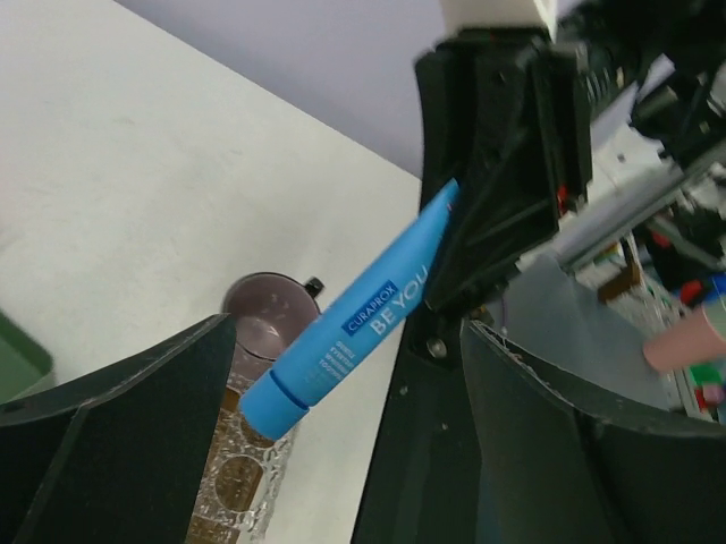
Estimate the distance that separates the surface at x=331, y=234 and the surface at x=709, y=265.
approx. 130.9 centimeters

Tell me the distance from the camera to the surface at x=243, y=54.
approx. 77.2 centimeters

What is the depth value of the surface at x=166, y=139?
approx. 60.2 centimeters

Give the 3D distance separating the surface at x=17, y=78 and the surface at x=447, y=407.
approx. 67.6 centimeters

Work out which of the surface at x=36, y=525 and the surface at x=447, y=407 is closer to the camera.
the surface at x=36, y=525

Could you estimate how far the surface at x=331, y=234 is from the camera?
approx. 63.9 centimeters

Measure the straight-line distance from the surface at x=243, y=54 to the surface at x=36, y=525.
approx. 83.8 centimeters

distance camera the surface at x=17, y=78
approx. 55.1 centimeters

